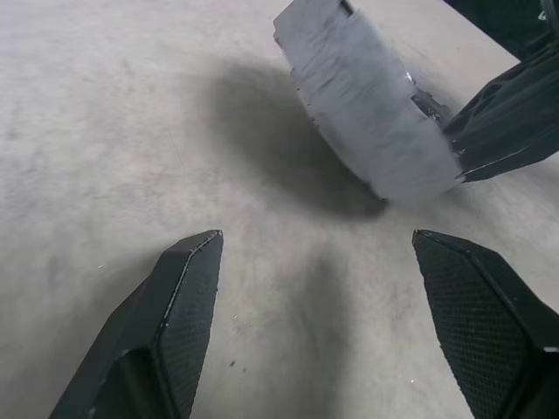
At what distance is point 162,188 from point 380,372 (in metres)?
0.081

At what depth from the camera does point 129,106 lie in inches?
4.43

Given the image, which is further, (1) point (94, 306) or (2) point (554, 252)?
(2) point (554, 252)

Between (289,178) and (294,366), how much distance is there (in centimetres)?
6.3

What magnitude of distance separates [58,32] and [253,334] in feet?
0.402

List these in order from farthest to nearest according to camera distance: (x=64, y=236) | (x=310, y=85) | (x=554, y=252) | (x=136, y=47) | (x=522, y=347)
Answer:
(x=554, y=252) → (x=136, y=47) → (x=310, y=85) → (x=64, y=236) → (x=522, y=347)

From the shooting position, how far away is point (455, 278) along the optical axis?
78 mm

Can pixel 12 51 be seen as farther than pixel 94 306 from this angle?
Yes

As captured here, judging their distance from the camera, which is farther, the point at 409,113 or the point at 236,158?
the point at 236,158

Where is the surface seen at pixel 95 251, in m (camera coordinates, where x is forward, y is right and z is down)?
(0.081, -0.044, 0.009)

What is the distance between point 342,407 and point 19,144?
0.353 ft

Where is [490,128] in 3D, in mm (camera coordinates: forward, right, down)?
(107, 67, -27)

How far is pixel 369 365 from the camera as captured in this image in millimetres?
93

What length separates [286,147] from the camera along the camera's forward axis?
131mm

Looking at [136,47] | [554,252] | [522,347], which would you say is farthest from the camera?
[554,252]

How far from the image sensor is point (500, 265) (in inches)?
2.75

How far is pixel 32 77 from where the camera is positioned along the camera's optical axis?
103 mm

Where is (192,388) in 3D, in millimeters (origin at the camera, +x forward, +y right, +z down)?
(69, -18, 36)

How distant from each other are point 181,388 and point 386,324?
6.5 cm

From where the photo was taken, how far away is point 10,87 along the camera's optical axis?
9.8 centimetres

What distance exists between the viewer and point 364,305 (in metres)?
0.104

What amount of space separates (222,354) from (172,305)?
0.079 ft

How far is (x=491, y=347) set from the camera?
2.49 inches
